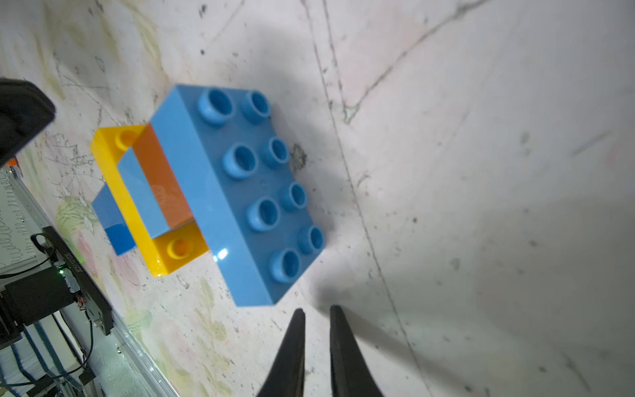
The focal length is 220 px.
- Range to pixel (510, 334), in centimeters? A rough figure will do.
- 6 centimeters
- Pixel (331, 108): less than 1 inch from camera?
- no
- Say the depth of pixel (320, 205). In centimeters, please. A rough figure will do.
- 8 centimeters
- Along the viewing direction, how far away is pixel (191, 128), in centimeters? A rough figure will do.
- 6 centimeters
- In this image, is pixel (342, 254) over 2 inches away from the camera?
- yes
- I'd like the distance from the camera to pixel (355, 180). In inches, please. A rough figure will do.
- 3 inches
